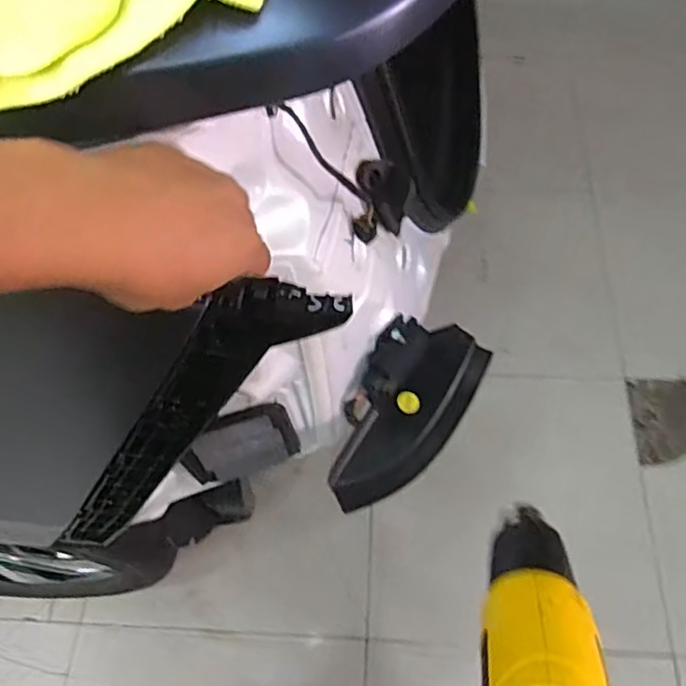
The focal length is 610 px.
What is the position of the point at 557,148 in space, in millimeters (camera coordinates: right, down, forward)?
(685, -623, 1948)

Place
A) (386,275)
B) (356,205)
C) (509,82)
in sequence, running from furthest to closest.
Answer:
(509,82) > (386,275) > (356,205)

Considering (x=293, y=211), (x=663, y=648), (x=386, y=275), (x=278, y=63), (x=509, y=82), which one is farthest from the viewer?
(x=509, y=82)

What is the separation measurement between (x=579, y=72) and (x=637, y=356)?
1.326m

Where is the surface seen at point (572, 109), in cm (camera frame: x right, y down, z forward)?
(83.3, -84.8, 221.4)

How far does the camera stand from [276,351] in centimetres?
53.2

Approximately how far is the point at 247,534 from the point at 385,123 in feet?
3.294

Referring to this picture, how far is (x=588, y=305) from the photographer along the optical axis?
154.9cm

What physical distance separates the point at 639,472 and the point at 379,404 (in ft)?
2.967

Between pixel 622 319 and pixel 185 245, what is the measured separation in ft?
4.771

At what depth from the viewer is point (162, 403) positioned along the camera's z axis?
0.473 metres

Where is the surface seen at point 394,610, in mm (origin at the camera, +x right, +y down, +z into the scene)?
(106, 551, 1255)

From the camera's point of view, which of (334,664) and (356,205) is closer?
(356,205)

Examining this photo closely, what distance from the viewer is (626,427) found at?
1410 millimetres

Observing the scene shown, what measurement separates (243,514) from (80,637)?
547 millimetres

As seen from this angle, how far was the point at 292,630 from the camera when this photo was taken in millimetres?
1262

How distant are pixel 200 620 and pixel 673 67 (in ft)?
7.679

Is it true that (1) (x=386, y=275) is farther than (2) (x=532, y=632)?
Yes

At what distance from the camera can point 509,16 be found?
2373 millimetres

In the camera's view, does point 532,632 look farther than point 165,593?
No

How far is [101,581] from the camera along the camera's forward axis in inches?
46.87

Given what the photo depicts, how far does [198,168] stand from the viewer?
303mm

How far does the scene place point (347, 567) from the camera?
4.278 ft
